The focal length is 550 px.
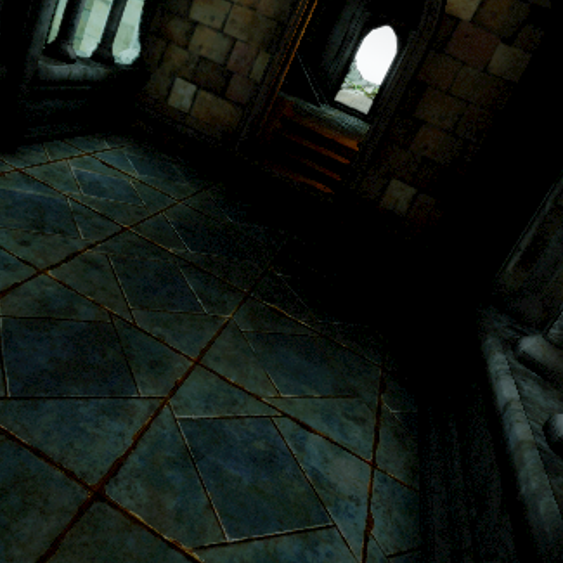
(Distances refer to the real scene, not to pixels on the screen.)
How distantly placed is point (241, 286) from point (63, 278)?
1.79 meters

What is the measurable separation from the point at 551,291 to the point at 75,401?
376cm

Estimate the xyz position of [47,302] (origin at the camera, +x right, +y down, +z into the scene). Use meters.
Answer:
(-1.68, 0.14, 3.86)

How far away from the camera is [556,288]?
4.80m

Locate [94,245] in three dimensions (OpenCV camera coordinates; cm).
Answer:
(-169, -34, 482)

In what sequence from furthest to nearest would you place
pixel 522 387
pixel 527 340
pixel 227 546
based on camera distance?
pixel 527 340, pixel 522 387, pixel 227 546

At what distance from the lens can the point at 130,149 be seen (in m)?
7.55

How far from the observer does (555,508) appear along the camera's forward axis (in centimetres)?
271

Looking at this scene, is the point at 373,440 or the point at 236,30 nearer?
the point at 373,440

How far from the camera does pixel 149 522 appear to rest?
9.34 feet

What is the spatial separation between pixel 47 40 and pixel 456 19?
20.1 ft

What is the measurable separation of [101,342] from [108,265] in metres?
1.05

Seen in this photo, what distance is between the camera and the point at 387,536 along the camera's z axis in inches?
140

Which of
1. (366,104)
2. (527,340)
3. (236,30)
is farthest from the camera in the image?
(366,104)

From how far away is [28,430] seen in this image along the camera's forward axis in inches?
115

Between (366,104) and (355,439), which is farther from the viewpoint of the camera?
(366,104)

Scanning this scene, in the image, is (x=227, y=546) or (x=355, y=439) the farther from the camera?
(x=355, y=439)

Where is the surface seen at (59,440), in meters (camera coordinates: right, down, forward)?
(-1.18, 0.82, 2.97)

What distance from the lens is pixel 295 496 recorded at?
346cm

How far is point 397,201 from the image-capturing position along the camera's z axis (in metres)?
8.22

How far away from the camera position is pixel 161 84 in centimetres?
833

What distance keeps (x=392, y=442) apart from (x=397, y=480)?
0.38 meters

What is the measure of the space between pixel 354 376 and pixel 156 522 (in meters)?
2.42
